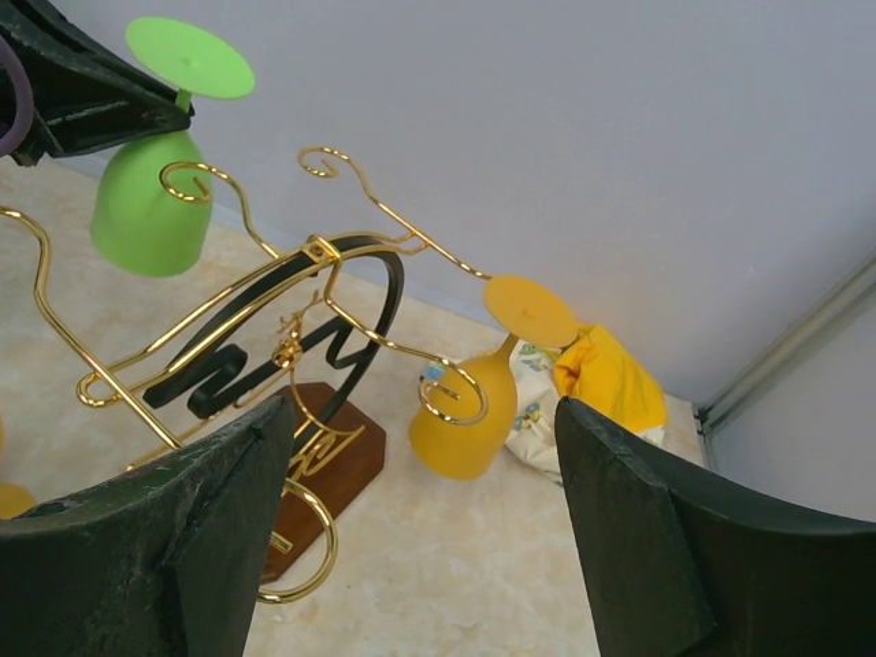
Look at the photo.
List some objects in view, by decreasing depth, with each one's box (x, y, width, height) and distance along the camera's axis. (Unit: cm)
- yellow cloth: [554, 324, 113, 110], 60.4 cm
- white patterned cloth: [422, 342, 243, 143], 60.1 cm
- gold metal glass rack: [0, 146, 490, 458], 22.3 cm

